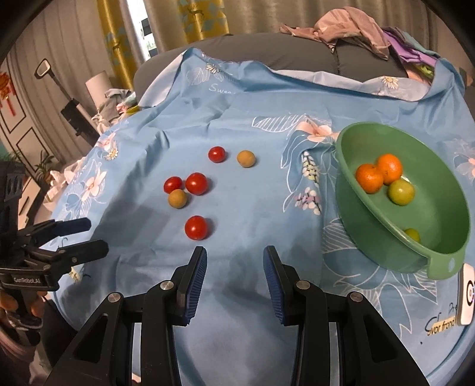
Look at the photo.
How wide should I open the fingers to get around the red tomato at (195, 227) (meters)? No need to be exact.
About 0.03 meters
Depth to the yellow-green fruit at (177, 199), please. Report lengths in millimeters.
About 233 millimeters
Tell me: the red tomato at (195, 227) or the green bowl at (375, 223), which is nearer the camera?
The green bowl
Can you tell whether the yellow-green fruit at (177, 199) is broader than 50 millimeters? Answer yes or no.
No
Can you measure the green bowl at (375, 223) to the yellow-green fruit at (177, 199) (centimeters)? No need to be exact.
About 22 centimeters
